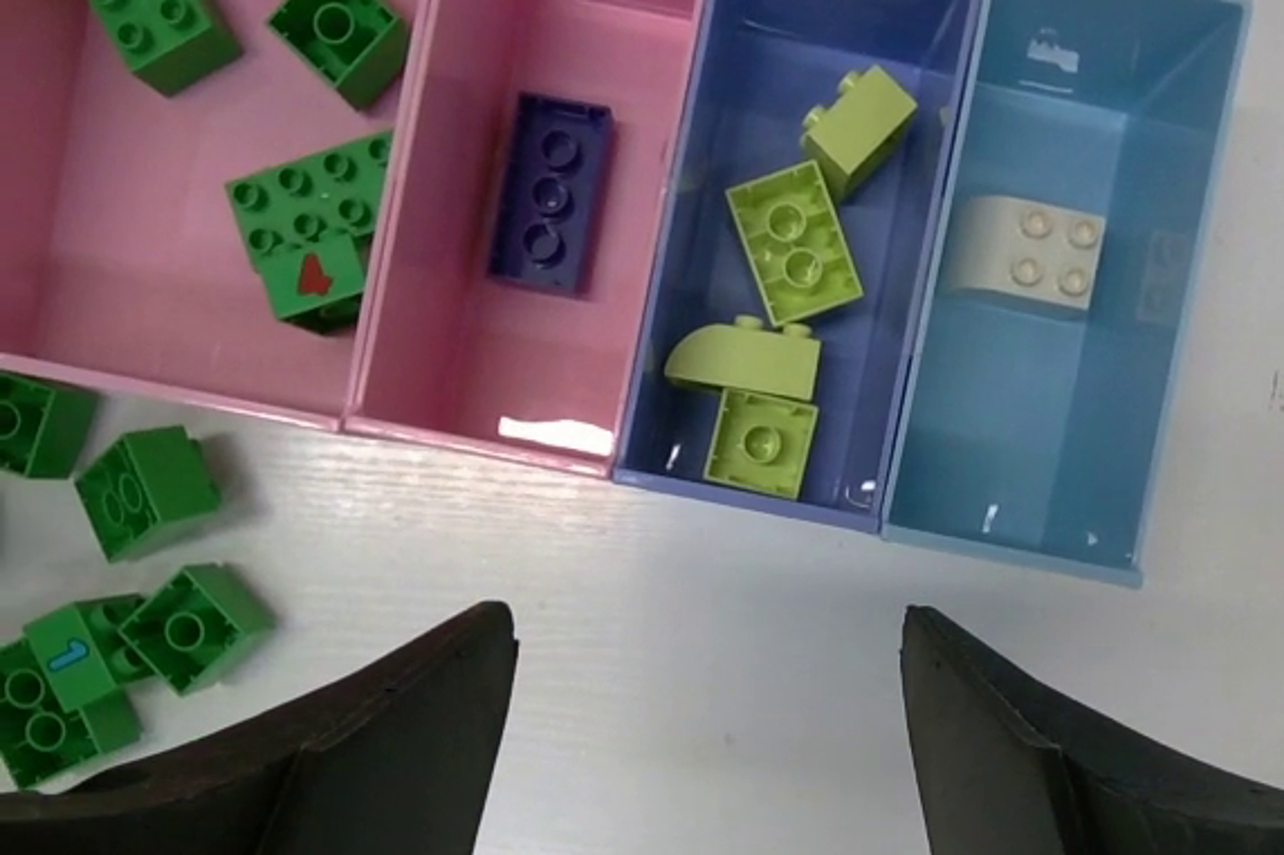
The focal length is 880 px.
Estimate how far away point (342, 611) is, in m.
0.31
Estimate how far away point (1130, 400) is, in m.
0.27
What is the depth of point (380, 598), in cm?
31.2
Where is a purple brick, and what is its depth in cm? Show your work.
Pixel: (562, 149)
Edges: (534, 286), (569, 101)
Size in pixels = √((569 - 534)² + (286 - 101)²) = 188 px
True size ≈ 6.3 cm
Depth = focal length · true size / size in pixels = 880 · 6.3 / 188 = 29.5 cm
